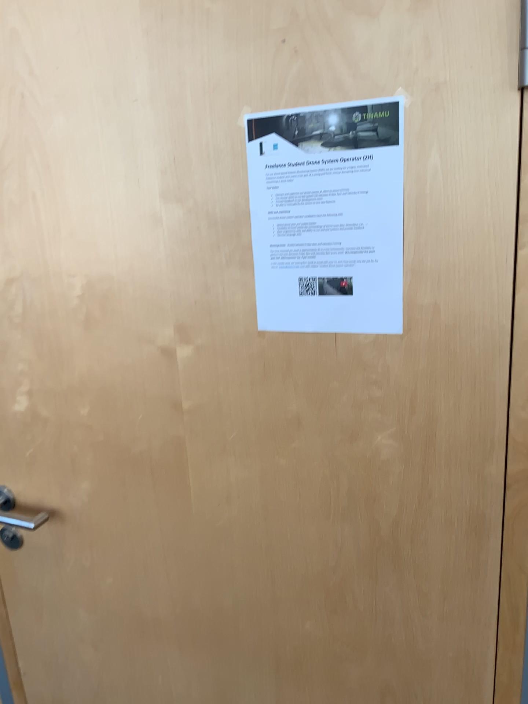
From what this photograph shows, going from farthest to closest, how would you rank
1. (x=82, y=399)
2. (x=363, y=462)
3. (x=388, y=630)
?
(x=82, y=399) > (x=388, y=630) > (x=363, y=462)

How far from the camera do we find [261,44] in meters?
0.75

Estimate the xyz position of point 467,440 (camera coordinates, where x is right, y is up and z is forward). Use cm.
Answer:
(28, -13, 80)

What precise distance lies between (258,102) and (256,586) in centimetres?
76

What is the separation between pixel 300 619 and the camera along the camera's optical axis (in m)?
0.97

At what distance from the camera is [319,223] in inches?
31.1

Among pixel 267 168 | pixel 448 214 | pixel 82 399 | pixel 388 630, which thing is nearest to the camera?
pixel 448 214

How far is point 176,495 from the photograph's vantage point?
1004mm

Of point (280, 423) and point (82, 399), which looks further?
point (82, 399)

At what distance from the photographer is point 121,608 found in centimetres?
113

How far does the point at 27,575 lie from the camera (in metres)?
1.22

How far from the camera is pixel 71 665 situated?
1.25 m

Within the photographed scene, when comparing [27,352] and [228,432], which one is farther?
[27,352]

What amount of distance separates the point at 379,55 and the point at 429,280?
28 centimetres

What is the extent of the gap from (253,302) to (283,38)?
347mm

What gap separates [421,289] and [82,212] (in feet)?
1.74

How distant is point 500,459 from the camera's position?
0.79 metres

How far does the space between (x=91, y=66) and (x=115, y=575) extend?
2.88 ft

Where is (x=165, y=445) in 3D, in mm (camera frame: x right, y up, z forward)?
(-163, -169, 980)

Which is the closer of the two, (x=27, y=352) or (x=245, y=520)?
(x=245, y=520)

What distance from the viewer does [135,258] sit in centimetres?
91

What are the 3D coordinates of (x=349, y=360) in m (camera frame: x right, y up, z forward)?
(0.12, -0.02, 0.83)

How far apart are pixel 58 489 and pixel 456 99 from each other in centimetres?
92
